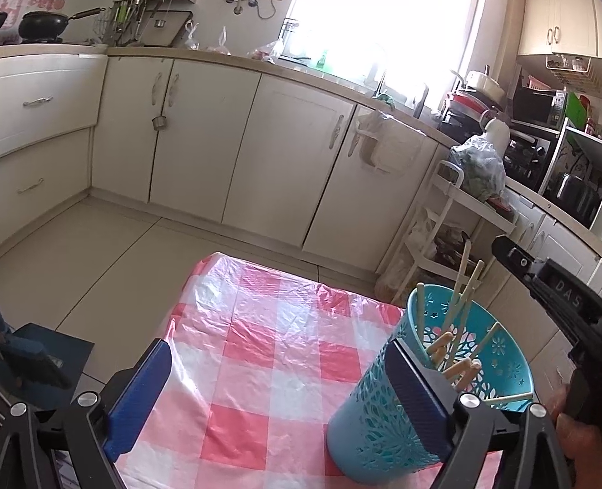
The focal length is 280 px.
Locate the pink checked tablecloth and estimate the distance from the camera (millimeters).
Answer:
(260, 378), 254 millimeters

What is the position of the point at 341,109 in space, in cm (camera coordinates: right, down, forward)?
(15.7, -50.4, 95.2)

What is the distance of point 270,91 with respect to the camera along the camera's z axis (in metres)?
0.928

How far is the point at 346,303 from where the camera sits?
16.17 inches

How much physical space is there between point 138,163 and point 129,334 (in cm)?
77.3

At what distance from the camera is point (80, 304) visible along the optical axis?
2.141ft

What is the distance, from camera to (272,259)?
1225mm

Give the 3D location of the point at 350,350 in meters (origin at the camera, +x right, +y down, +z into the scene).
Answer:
(0.065, 0.133, 0.332)

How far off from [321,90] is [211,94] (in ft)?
1.357

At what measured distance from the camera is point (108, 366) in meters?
0.545

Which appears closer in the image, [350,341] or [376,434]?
[376,434]

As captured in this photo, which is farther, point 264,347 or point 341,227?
point 341,227

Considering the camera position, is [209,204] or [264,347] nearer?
[264,347]

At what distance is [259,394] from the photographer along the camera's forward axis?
237 millimetres

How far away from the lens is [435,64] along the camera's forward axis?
1.310 m

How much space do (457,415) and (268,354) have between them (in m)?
0.245

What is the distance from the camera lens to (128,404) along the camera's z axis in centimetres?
6.6

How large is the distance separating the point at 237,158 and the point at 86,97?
738 millimetres
